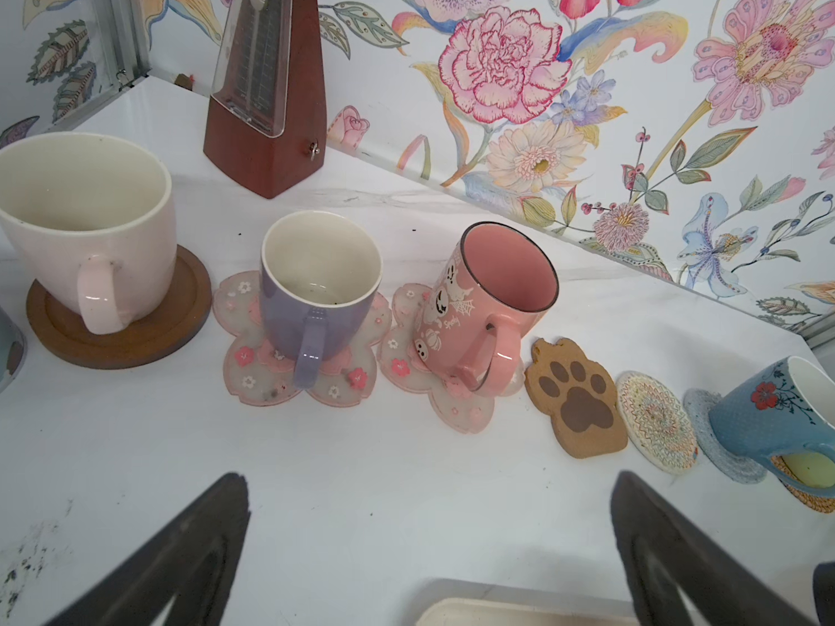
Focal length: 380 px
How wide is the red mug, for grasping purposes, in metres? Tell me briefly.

Close to 0.080 metres.

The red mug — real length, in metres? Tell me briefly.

0.137 metres or so.

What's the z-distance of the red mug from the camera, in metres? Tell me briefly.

Around 0.287 metres.

